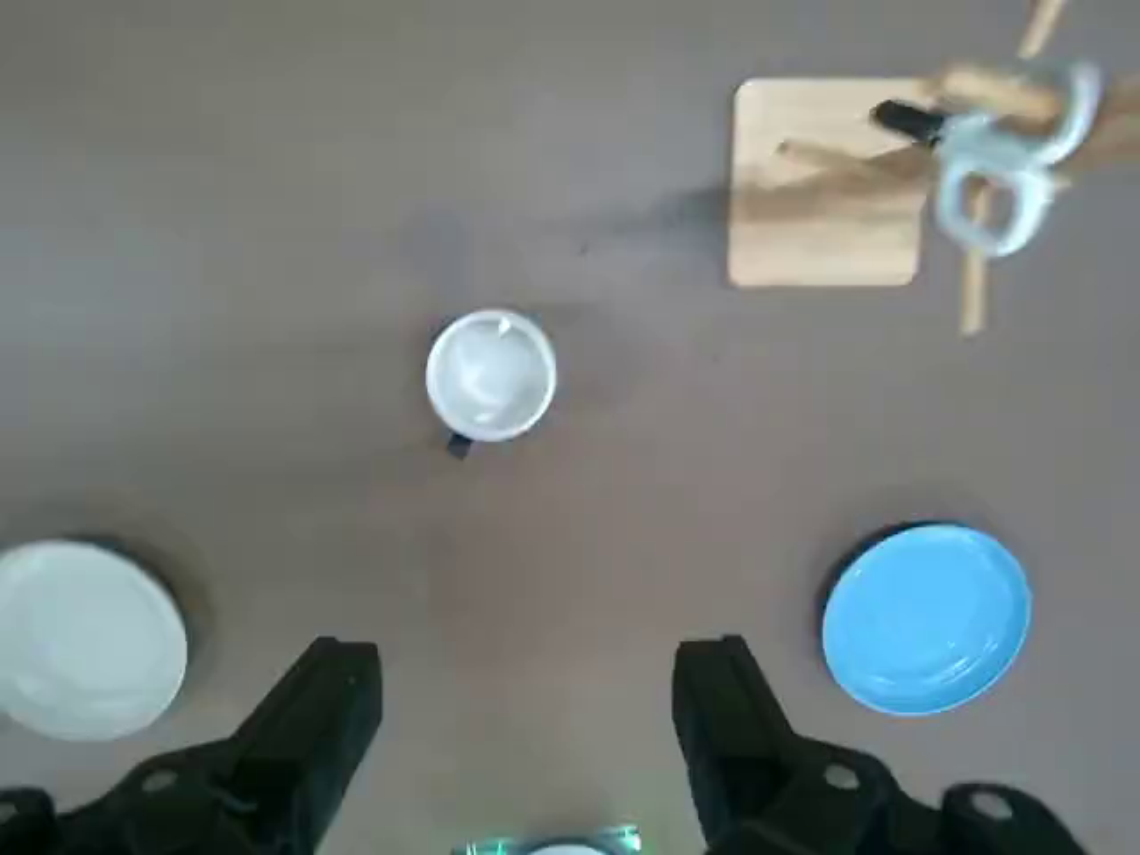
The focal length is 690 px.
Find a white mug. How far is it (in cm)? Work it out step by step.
Pixel: (492, 369)
Edge pixels: (429, 399), (552, 352)
Span in pixels = sqrt((552 - 429)^2 + (399 - 352)^2) = 132 px
True span ≈ 10.3 cm
Distance = focal length * true span / span in pixels = 690 * 10.3 / 132 = 53.8 cm
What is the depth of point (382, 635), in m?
0.66
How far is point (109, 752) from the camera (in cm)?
68.8
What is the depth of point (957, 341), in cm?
60.4
